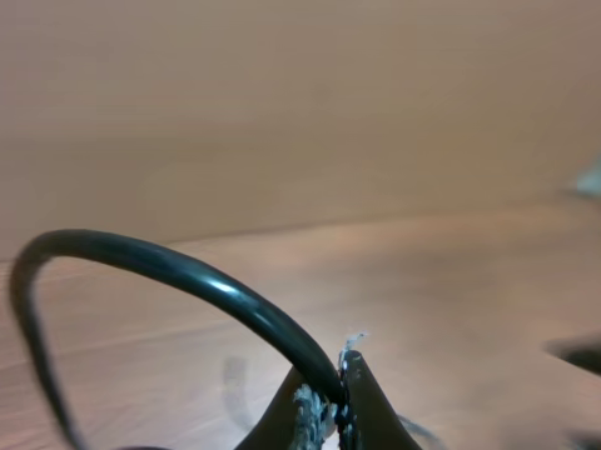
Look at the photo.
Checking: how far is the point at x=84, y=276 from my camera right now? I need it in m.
About 0.660m.
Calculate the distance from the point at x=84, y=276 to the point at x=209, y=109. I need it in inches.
13.5in
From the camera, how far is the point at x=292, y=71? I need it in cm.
50.7cm or so.
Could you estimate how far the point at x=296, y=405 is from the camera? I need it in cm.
Maybe 6.6cm.
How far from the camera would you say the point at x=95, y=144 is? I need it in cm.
About 53.2cm from the camera.
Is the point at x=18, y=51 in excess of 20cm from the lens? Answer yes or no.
yes
